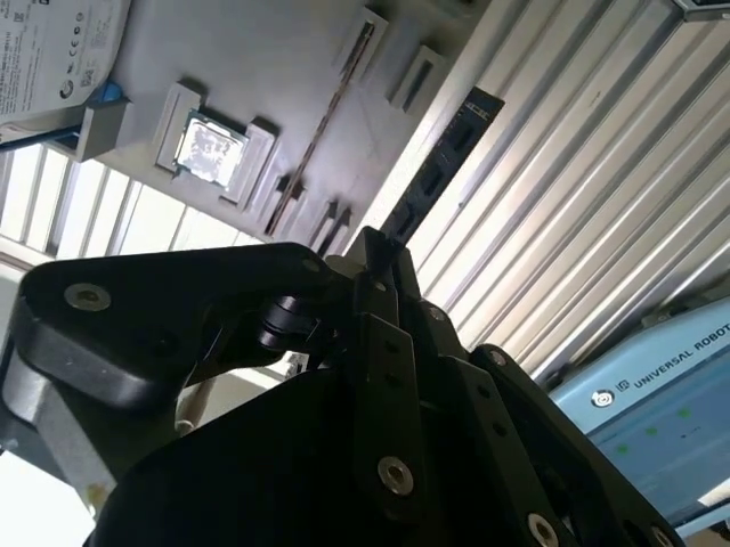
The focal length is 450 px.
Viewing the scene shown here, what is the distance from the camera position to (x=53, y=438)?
0.222 ft

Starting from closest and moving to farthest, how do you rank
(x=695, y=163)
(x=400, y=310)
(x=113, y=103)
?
(x=400, y=310) < (x=113, y=103) < (x=695, y=163)

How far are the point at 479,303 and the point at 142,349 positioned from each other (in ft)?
0.983

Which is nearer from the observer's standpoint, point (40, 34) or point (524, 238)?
point (40, 34)

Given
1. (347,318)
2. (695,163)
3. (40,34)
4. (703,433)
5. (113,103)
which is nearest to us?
(347,318)

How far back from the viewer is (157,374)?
0.217 feet

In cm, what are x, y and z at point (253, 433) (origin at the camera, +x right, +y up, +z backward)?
(-1.7, -2.5, -6.9)

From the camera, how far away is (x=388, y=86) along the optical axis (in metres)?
0.264

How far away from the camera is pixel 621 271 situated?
1.071 ft

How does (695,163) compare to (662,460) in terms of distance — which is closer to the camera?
(695,163)

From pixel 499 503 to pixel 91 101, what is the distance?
0.920ft

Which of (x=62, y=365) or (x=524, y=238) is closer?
(x=62, y=365)

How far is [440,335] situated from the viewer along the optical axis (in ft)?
0.373

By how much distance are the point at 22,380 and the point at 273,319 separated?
4.9 centimetres

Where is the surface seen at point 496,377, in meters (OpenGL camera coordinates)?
(0.032, -0.025, -0.107)

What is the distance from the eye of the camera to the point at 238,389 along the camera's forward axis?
1.249ft

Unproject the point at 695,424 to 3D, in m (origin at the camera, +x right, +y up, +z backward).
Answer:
(0.264, -0.121, -0.355)

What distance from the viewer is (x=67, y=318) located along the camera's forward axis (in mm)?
67

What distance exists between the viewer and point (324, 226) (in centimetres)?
28.4

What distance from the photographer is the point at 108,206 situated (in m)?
0.310

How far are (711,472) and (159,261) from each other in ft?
1.575

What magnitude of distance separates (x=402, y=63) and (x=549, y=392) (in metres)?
0.286

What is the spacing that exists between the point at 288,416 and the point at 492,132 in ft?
0.833
